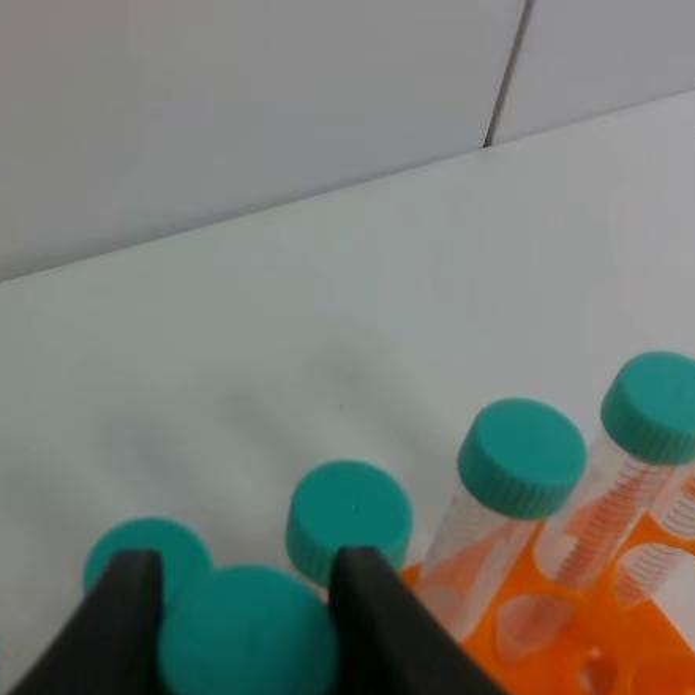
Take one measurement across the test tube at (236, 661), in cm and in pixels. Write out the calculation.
Physical span ~ 1.9 cm
Endpoints: (158, 661), (337, 661)
Span in pixels = 337 - 158 = 179 px
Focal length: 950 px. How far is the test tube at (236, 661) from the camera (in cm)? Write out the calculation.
Distance = focal length * physical span / span in pixels = 950 * 1.9 / 179 = 10.1 cm
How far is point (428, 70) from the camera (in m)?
0.420
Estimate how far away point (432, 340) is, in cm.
37.3
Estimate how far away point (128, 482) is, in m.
0.316
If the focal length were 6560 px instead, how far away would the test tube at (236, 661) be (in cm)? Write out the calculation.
Distance = focal length * physical span / span in pixels = 6560 * 1.9 / 179 = 69.6 cm
